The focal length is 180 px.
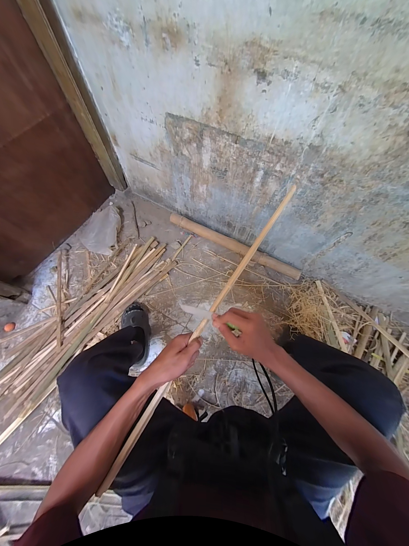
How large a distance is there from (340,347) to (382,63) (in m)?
1.024

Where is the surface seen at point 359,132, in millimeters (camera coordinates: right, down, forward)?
(419, -380, 495)

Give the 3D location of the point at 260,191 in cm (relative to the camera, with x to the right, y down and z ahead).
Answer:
(24.1, -35.4, 79.1)

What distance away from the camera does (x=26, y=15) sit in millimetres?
631

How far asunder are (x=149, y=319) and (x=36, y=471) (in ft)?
2.415

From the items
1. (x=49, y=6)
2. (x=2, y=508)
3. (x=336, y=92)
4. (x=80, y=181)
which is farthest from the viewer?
(x=80, y=181)

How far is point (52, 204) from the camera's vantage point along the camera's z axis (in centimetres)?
100.0

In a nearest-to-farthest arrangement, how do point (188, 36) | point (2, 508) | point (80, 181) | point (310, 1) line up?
point (310, 1) → point (188, 36) → point (2, 508) → point (80, 181)

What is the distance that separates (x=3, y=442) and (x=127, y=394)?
3.185 ft

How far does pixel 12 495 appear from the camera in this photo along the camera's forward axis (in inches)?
27.63

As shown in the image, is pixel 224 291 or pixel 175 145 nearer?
pixel 224 291

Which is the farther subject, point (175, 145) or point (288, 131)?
point (175, 145)

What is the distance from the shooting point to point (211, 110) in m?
0.635

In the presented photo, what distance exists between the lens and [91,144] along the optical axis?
101.9cm

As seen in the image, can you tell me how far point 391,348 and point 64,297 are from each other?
5.714 ft

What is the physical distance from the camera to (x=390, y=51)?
377 millimetres

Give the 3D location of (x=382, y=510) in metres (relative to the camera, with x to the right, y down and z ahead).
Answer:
(0.263, 0.350, 0.270)

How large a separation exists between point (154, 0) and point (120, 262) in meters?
0.979

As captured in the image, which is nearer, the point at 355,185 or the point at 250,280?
the point at 355,185

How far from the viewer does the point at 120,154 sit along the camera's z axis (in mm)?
1055

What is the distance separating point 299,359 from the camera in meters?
0.683

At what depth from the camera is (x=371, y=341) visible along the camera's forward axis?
949 mm

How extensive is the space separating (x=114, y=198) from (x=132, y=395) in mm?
1329
